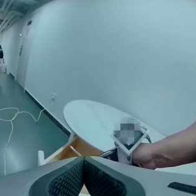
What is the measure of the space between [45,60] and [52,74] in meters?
0.388

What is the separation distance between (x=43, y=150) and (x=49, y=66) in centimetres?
128.9

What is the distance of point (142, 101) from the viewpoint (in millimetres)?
827

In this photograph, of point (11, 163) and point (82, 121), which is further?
point (11, 163)

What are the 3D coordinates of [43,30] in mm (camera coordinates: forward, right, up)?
(1524, -1016, 1386)

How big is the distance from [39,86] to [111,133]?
1.695 m

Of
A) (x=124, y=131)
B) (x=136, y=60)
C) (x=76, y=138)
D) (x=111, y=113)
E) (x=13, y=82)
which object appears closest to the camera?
(x=124, y=131)

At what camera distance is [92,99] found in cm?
107.0

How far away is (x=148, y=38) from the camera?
30.44 inches

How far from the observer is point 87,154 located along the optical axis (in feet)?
1.708

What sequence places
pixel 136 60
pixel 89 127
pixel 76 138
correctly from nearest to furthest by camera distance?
pixel 89 127, pixel 76 138, pixel 136 60

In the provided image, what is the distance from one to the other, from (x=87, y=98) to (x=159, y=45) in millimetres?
869

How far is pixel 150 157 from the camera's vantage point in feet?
0.620

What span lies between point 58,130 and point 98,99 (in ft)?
2.651

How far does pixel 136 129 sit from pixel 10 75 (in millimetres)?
4256

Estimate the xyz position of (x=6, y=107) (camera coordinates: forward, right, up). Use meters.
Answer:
(1.208, -1.584, -0.121)

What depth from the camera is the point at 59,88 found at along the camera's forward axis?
4.344 feet

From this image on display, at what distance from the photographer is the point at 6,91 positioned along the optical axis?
1638mm

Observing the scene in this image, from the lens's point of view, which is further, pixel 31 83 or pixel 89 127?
pixel 31 83

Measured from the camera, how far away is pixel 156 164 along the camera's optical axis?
184 mm

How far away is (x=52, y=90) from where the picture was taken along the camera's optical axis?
140.8cm

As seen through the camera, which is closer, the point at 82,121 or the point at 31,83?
the point at 82,121

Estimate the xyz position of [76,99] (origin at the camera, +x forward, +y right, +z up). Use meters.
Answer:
(1.179, -0.267, -0.021)
